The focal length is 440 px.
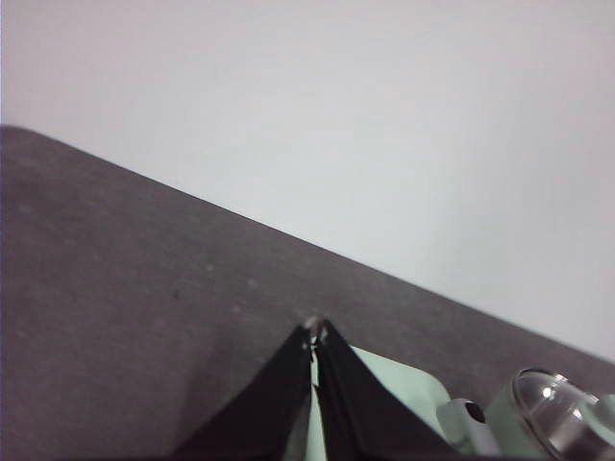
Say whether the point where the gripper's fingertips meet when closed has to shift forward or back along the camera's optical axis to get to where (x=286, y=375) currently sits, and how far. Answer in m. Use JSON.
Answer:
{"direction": "back", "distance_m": 0.033}

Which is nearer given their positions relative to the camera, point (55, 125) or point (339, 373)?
point (339, 373)

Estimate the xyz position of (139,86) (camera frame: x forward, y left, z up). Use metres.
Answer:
(0.679, 0.271, 0.223)

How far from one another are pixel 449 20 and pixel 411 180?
253 mm

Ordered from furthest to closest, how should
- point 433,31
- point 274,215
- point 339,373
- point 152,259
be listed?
point 274,215 > point 433,31 > point 152,259 > point 339,373

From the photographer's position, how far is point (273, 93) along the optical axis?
0.689m

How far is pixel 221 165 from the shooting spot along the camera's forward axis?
0.745 m

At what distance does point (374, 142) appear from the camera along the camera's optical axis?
0.732 m

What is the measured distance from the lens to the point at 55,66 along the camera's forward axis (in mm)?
662

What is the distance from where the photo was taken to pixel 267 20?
2.102 ft

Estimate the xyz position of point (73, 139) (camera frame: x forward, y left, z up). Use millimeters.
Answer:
(718, 395, 150)

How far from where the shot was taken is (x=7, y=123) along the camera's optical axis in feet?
2.302

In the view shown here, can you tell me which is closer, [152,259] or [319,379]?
[319,379]

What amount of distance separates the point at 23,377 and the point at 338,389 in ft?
1.257

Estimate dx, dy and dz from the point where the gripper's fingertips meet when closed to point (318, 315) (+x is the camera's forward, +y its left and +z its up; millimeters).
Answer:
(509, -4, -93)

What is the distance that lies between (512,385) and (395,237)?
0.422 meters

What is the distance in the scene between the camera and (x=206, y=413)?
1.359ft

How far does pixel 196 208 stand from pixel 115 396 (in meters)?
0.394

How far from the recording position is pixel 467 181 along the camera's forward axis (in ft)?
2.536

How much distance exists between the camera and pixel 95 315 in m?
0.451

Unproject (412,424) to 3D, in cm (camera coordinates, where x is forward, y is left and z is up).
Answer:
(7.3, -1.6, -3.2)

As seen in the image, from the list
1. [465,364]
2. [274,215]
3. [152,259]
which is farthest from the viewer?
[274,215]

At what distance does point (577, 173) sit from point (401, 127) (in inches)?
13.00

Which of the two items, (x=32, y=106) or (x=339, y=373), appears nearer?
(x=339, y=373)

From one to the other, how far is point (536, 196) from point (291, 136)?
0.454 meters

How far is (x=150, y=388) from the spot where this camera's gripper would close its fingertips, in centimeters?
34.6

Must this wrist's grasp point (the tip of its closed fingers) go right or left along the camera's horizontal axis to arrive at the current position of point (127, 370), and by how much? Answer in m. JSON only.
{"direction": "left", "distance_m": 0.178}
